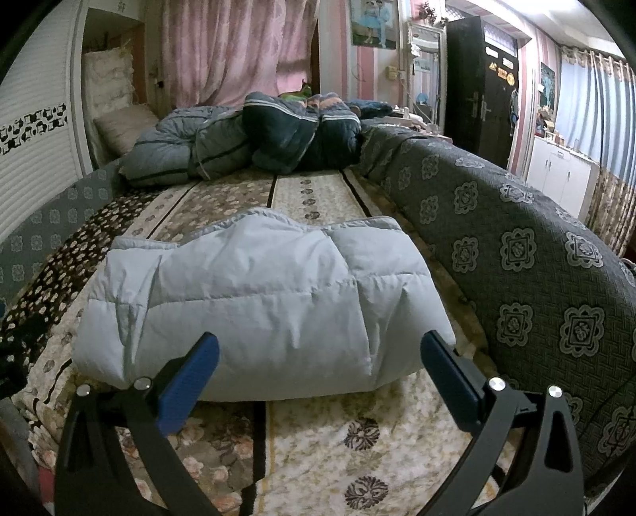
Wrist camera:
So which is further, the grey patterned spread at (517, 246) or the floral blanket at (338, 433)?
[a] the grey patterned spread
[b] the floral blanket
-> a
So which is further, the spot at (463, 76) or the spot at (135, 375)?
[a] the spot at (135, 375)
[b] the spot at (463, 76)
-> b
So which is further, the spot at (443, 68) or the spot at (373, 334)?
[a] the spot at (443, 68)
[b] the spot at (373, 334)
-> a
